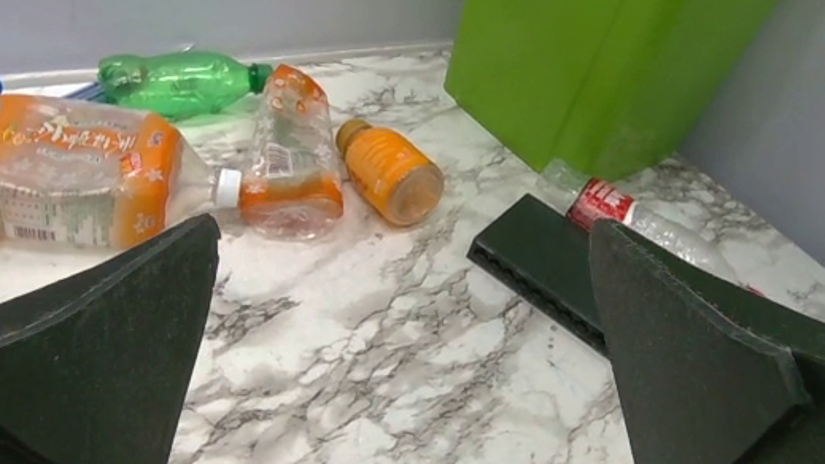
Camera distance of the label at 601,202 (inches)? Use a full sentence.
The label at 601,202 is at a depth of 22.9 inches.
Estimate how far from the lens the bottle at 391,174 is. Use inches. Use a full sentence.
The range from the camera to the bottle at 391,174 is 20.9 inches.
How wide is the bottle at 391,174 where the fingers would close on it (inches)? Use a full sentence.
The bottle at 391,174 is approximately 2.4 inches in width.
